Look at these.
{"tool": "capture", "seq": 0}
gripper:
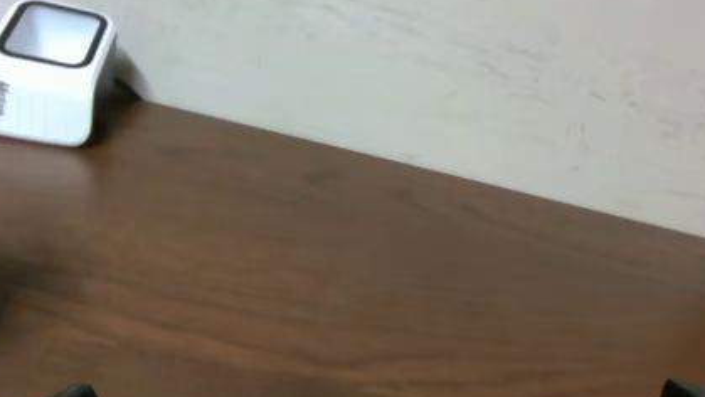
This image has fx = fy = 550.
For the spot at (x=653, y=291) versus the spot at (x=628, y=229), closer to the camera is the spot at (x=653, y=291).
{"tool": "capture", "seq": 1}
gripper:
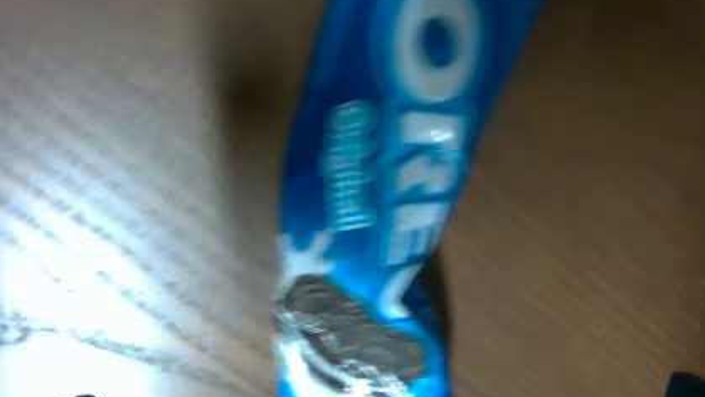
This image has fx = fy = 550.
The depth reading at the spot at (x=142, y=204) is 16.6 centimetres.
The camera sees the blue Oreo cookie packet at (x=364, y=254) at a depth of 15.1 centimetres.
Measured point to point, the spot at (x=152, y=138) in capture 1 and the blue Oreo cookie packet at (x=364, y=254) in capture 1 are 7.1 centimetres apart.
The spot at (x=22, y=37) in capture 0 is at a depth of 46.9 centimetres.
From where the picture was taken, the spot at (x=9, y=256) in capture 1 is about 16.4 centimetres away.
